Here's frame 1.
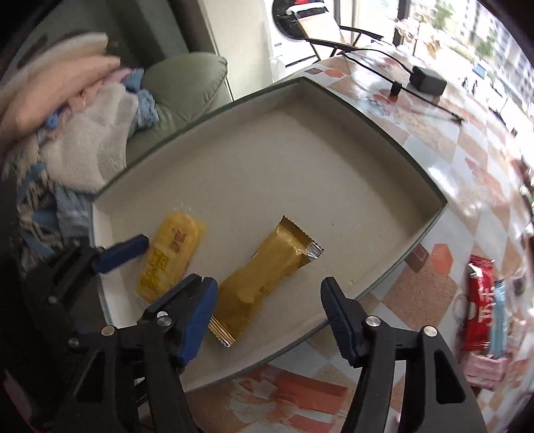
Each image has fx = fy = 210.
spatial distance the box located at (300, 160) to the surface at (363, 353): 17.1 centimetres
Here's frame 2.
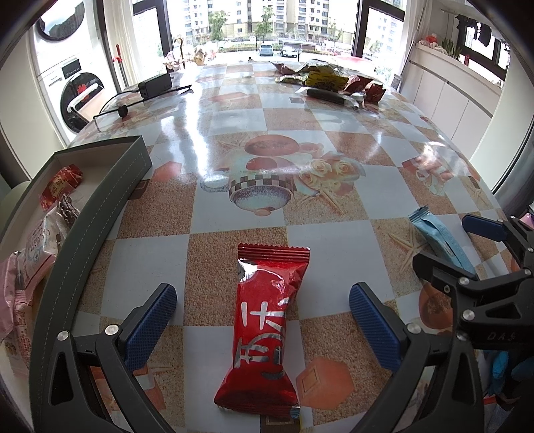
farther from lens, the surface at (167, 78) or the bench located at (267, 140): The surface at (167, 78)
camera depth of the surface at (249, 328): 8.4 centimetres
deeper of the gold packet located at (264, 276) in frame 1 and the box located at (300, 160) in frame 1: The box
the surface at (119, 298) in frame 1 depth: 15.1 centimetres
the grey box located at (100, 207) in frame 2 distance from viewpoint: 11.9 centimetres
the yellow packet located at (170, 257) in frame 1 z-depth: 15.2 centimetres
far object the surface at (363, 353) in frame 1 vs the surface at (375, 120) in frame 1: The surface at (375, 120) in frame 1
